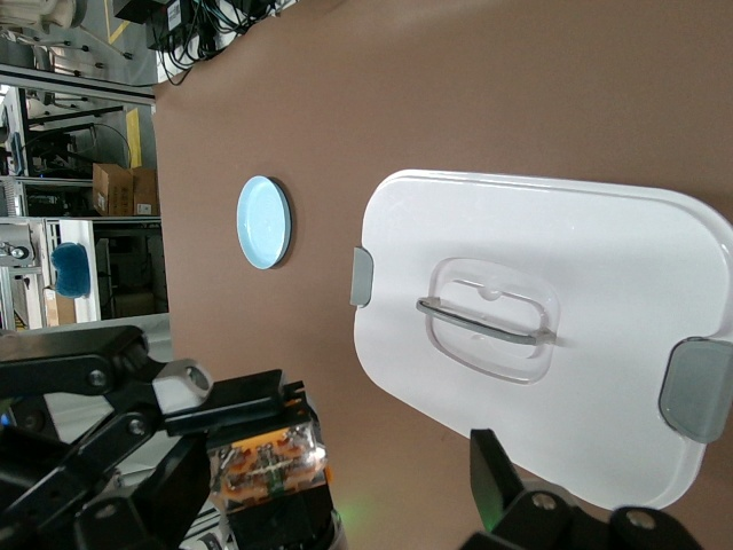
**Question:** What's the distance to the point at (x=715, y=34) from the camera position in inches?
**Answer:** 15 inches

**Question:** What is the distance between the camera and the point at (x=467, y=17) in inches?
**Answer:** 21 inches

**Question:** depth from camera for the point at (x=498, y=529)
In inches, please.
**Answer:** 4 inches

**Question:** The point at (x=715, y=34) and the point at (x=433, y=179): distance in inches?
**Answer:** 10 inches

**Question:** quick q: the point at (x=187, y=296) farther from cam than the point at (x=323, y=283)? Answer yes or no.
**Answer:** Yes

